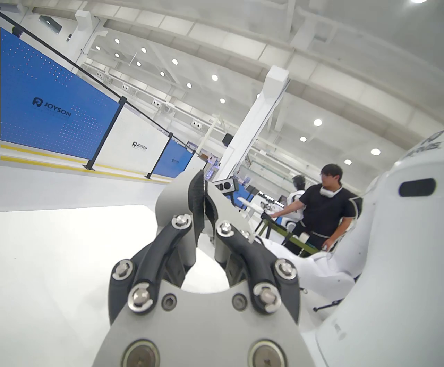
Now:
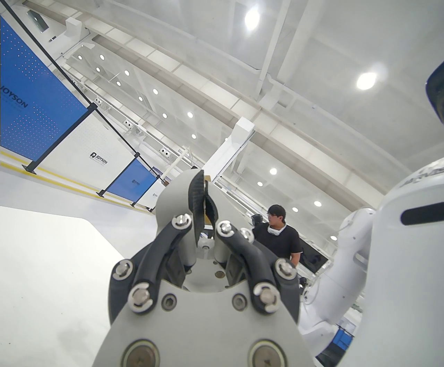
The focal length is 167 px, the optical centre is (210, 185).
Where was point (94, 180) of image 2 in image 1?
[141, 166]
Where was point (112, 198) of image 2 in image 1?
[158, 179]
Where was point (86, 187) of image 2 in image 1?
[136, 173]
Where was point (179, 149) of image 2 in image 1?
[209, 119]
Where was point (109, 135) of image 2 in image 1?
[143, 122]
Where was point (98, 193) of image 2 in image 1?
[146, 176]
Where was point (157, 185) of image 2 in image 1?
[194, 160]
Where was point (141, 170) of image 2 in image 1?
[177, 149]
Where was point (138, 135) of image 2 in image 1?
[168, 113]
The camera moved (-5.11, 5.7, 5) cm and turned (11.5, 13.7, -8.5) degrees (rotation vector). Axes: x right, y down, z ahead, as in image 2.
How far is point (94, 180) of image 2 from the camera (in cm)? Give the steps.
Same point in image 1: (141, 166)
Lens distortion: small
Without the rotation = (141, 166) rotated by (-11.5, -13.7, 8.5) degrees = (91, 185)
Shift in y = 185 - 180 = 5 px, too small to triangulate
Depth ≈ 290.1 cm
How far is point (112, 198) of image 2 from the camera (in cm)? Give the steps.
Same point in image 1: (158, 179)
Lens distortion: small
Without the rotation = (158, 179) rotated by (-11.5, -13.7, 8.5) degrees = (108, 202)
Shift in x = 108 - 112 = -4 px, too small to triangulate
Depth ≈ 362.5 cm
